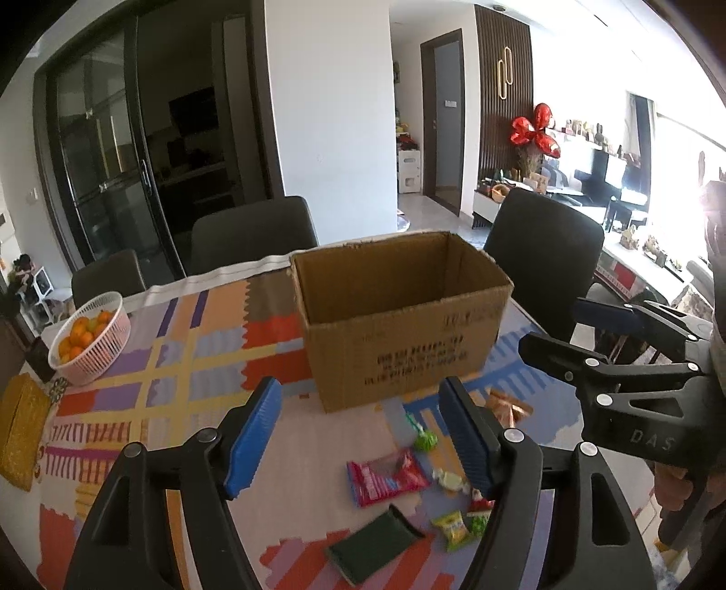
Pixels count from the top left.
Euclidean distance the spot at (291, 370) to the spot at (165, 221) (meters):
1.45
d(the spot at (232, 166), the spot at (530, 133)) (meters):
2.48
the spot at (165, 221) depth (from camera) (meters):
1.26
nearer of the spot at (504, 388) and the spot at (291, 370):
spot at (504, 388)
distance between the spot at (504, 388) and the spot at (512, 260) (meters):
0.58
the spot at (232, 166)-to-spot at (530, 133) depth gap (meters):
0.48
